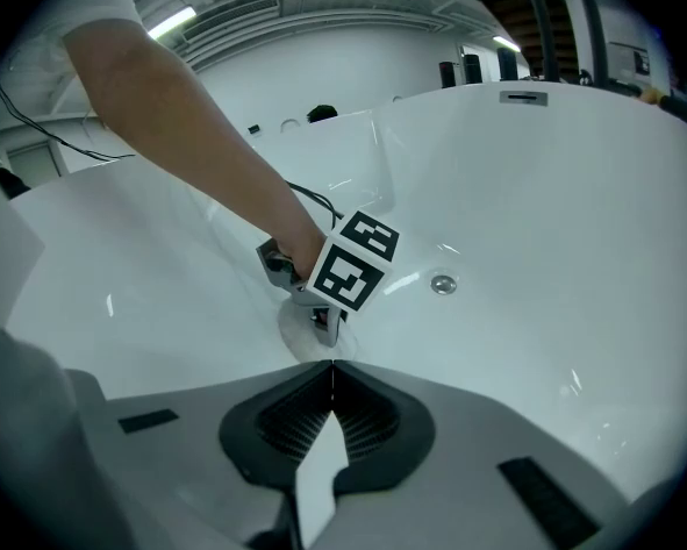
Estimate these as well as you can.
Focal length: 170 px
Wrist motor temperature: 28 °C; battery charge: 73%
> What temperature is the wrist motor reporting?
The wrist motor is reporting 28 °C.
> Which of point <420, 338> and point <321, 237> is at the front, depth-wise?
point <321, 237>
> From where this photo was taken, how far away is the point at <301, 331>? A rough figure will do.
Estimated at 0.25 m.
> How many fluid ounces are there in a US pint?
16 US fluid ounces
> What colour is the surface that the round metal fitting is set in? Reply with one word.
White
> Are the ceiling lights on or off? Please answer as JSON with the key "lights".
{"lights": "on"}
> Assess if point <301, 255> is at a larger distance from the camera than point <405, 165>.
No
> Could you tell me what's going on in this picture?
A person's arm reaches into a glossy white tub holding a device with black-and-white square markers on it, seen from a camera above a grey and black gripper.
